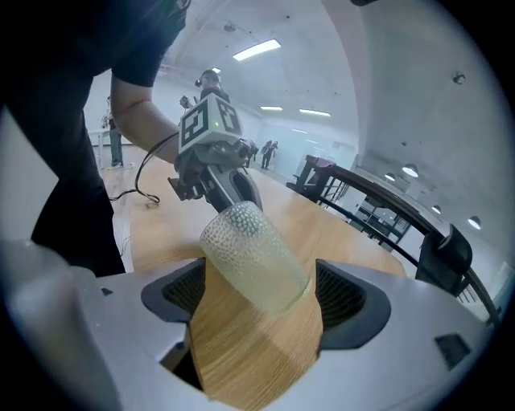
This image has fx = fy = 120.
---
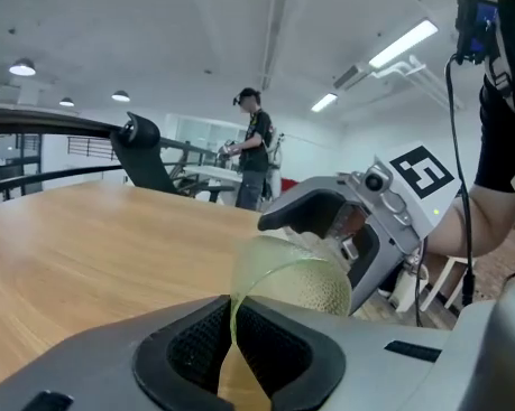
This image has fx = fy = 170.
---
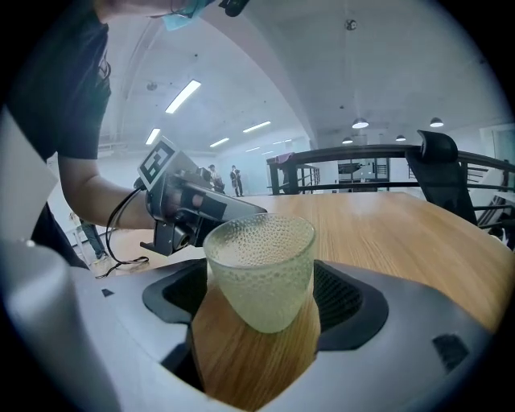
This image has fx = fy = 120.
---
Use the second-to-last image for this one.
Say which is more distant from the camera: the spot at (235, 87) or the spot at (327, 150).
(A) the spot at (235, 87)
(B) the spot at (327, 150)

(B)

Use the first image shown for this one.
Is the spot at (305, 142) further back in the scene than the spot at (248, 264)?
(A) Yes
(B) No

(A)

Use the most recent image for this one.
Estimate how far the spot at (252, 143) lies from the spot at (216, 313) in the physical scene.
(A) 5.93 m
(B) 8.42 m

(A)

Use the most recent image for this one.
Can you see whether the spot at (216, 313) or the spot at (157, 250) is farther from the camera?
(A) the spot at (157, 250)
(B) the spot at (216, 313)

(A)

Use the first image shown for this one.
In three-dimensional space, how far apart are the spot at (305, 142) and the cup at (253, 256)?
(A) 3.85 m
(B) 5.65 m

(B)

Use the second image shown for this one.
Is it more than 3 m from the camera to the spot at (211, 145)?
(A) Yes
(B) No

(A)

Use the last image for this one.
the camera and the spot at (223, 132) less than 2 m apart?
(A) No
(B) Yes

(A)

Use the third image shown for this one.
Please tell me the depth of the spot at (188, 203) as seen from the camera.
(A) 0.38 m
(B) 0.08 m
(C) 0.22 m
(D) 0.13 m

(D)

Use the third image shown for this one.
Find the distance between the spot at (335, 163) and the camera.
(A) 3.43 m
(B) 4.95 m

(B)

